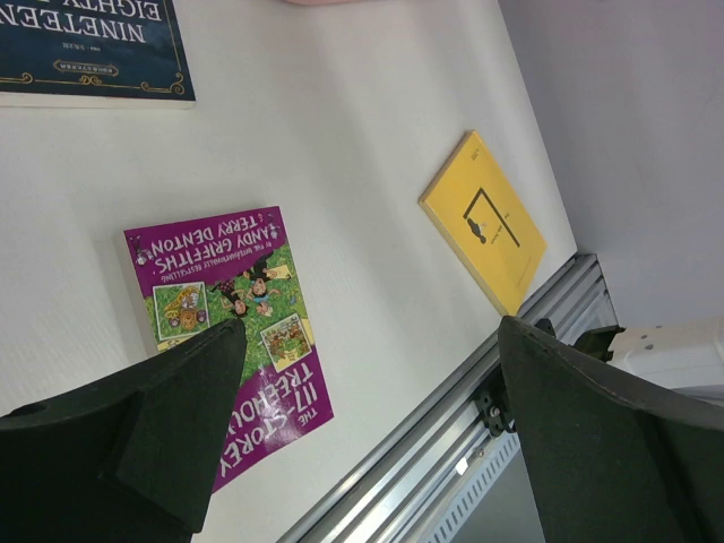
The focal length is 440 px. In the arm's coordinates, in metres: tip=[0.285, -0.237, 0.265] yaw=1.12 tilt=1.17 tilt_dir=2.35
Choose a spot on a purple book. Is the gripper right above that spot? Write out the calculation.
Purple book: pixel (209, 270)
Spot straight below the gripper: (176, 342)
Error right in the image ≈ 0.013 m
Error up in the image ≈ 0.053 m
Image right, in the arm's axes = (cos(yaw), sin(yaw)) = (cos(1.12), sin(1.12)) = (0.436, 0.900)
Image up, in the arm's axes = (-sin(yaw), cos(yaw)) = (-0.900, 0.436)
Move = error right · image right + error up · image up = 0.013 · (0.436, 0.900) + 0.053 · (-0.900, 0.436) = (-0.042, 0.035) m
Goal = tip + move = (0.285, -0.237) + (-0.042, 0.035) = (0.243, -0.202) m
Length of the move = √((-0.042)² + 0.035²) = 0.055 m
Lined up (within 0.02 m)? 0.055 ≥ 0.02, so no
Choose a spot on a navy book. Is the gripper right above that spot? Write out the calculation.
Navy book: pixel (71, 53)
Spot straight below the gripper: (176, 342)
Error right in the image ≈ -0.091 m
Error up in the image ≈ 0.193 m
Image right, in the arm's axes = (cos(yaw), sin(yaw)) = (cos(1.12), sin(1.12)) = (0.436, 0.900)
Image up, in the arm's axes = (-sin(yaw), cos(yaw)) = (-0.900, 0.436)
Move = error right · image right + error up · image up = -0.091 · (0.436, 0.900) + 0.193 · (-0.900, 0.436) = (-0.213, 0.002) m
Goal = tip + move = (0.285, -0.237) + (-0.213, 0.002) = (0.072, -0.235) m
Length of the move = √((-0.213)² + 0.002²) = 0.213 m
Lined up (within 0.02 m)? 0.213 ≥ 0.02, so no
